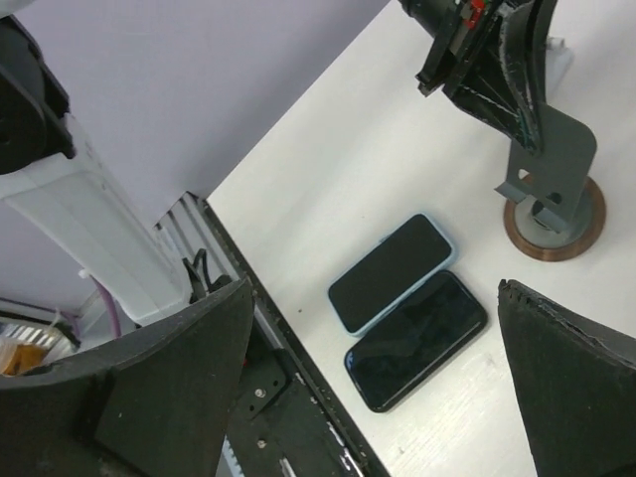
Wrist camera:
<question>real length of the phone at 434,322 in inches? A rough figure will do. Format: JSON</question>
<answer>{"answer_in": 6}</answer>
<question>The phone at 434,322 width in inches? A rough figure will do. Format: JSON</question>
<answer>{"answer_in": 3}</answer>
<question>How far is the phone at 434,322 from where the picture was taken in inches? A rough figure will do. Format: JSON</question>
<answer>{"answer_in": 17}</answer>
